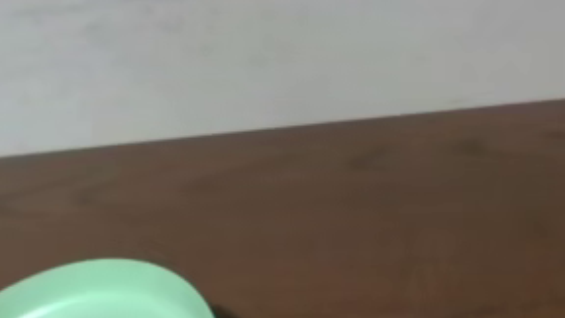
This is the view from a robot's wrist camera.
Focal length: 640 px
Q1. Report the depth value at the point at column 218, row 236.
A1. 439 millimetres

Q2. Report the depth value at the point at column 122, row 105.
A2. 618 millimetres

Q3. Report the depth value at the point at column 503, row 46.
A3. 562 millimetres

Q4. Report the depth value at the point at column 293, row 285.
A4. 384 millimetres

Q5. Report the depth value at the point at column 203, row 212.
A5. 470 millimetres

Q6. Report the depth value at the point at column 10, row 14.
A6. 585 millimetres

